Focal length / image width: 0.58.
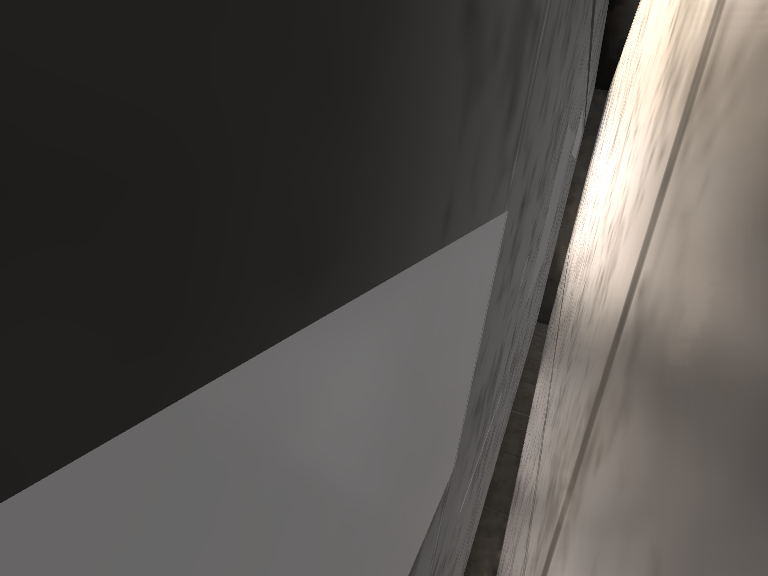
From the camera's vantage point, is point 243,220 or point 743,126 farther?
point 743,126

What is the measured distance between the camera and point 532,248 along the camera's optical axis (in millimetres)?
1206

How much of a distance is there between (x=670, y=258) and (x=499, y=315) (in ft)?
1.363

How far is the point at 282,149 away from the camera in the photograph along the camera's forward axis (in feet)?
0.371

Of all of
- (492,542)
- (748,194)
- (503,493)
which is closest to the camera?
(748,194)

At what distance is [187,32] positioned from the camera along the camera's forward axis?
8.0 cm

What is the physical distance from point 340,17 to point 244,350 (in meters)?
0.093

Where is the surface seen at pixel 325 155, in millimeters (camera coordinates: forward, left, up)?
(132, 17, 39)

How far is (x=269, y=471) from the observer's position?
14.6 cm

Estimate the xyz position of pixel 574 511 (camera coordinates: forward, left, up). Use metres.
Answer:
(0.507, -0.212, -0.249)

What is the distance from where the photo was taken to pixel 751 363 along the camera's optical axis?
18.4 cm

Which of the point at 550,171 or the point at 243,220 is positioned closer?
the point at 243,220

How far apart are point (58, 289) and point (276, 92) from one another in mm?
63

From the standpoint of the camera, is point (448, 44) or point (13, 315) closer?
point (13, 315)

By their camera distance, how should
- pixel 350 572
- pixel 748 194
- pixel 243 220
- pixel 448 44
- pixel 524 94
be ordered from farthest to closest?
1. pixel 524 94
2. pixel 350 572
3. pixel 748 194
4. pixel 448 44
5. pixel 243 220

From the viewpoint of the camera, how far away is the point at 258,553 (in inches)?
5.98

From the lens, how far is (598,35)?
2.148 meters

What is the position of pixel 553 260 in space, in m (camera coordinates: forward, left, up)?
(5.713, -2.129, 0.345)

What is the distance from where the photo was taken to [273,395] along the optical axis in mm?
137

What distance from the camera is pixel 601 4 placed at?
1.652 m

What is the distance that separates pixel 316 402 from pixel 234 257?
0.079m

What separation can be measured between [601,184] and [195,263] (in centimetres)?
180.1

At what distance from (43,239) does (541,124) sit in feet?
2.344
